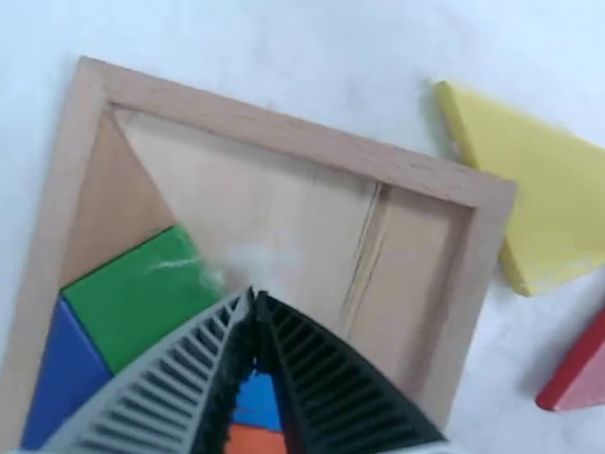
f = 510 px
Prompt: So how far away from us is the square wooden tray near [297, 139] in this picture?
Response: Estimated at 14.4 cm.

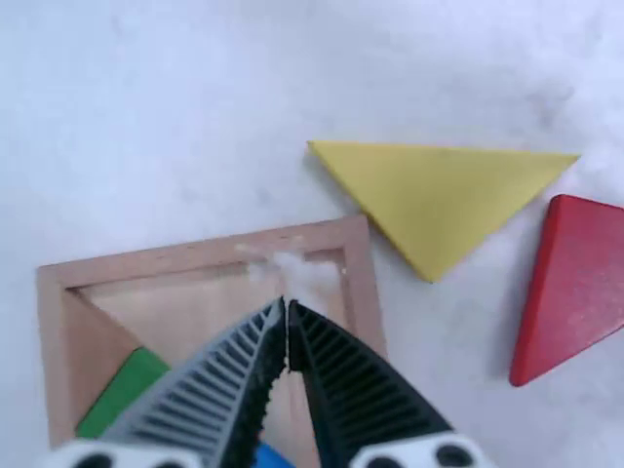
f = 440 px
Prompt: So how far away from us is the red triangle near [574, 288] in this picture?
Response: Estimated at 14.9 cm.

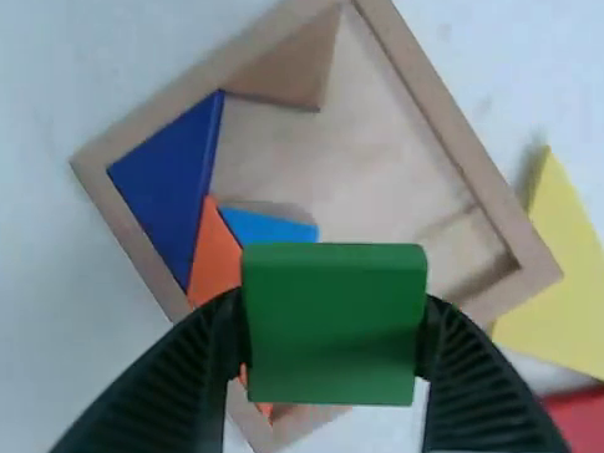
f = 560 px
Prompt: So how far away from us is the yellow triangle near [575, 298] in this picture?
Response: Estimated at 18.5 cm.

